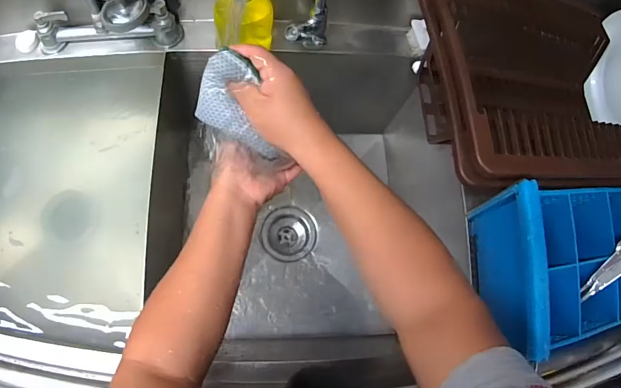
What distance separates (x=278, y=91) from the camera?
1.121 ft

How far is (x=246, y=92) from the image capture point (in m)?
0.347

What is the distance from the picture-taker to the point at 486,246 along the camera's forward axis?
0.509m

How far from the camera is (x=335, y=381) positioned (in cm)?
29.1

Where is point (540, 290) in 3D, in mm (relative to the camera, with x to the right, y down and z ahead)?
(250, 105, 380)

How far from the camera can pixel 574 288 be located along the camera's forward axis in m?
0.433

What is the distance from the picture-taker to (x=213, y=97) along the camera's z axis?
35.4 centimetres

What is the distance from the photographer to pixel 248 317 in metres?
0.763

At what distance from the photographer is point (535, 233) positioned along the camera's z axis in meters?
0.391

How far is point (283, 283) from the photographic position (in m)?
0.792
